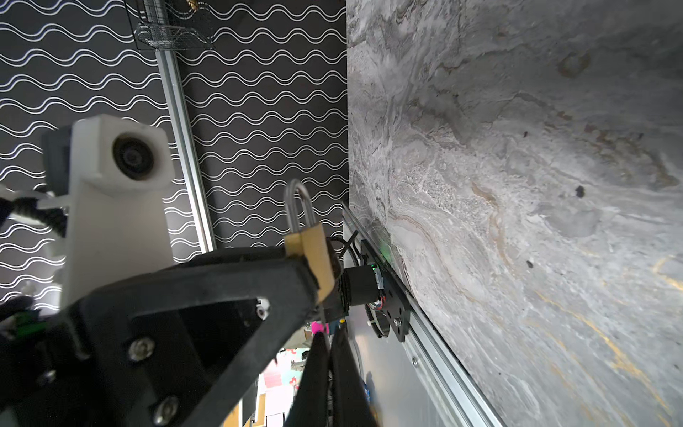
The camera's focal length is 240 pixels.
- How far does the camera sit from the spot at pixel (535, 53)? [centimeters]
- 14.4 cm
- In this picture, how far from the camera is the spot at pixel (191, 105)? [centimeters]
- 55.2 cm
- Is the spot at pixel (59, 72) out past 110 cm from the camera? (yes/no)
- no
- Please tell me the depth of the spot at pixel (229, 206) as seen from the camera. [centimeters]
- 63.8 cm
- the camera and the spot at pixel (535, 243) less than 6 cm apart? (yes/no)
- no
